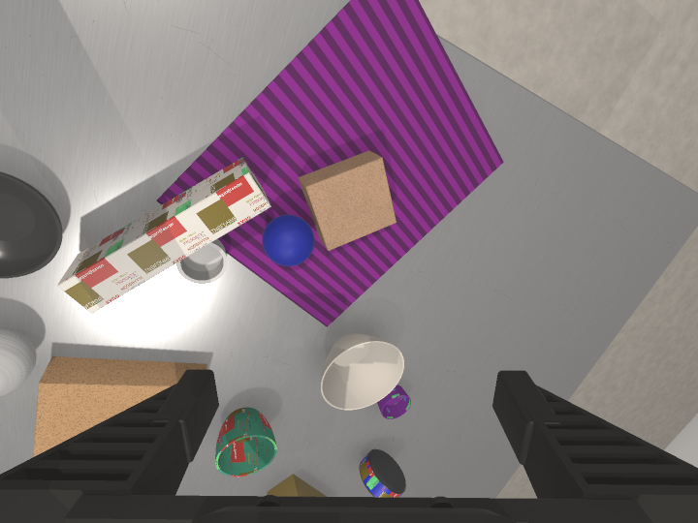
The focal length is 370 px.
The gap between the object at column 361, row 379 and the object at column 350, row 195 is 13.4 centimeters.
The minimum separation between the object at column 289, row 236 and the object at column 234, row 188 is 2.8 centimeters.
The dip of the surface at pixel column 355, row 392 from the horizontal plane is 63°.
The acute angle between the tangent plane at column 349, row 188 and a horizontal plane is 0°.
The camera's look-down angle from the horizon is 56°.
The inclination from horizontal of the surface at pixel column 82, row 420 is 0°.
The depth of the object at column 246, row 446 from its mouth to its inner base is 5.6 centimeters.
